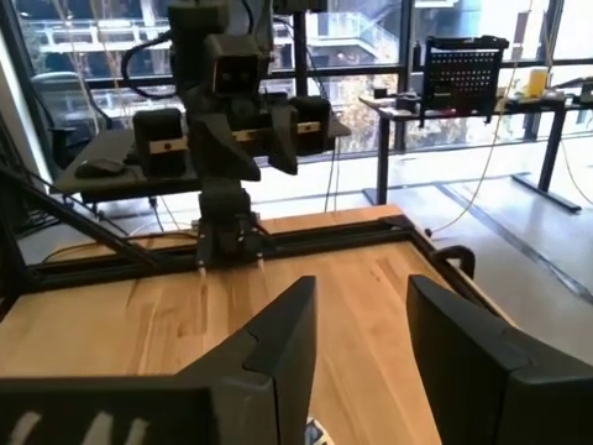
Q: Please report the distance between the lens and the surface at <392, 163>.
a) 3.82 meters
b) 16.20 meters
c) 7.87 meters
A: a
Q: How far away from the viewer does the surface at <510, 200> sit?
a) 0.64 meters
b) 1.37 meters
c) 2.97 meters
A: c
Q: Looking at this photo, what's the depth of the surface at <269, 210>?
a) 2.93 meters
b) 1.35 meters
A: a
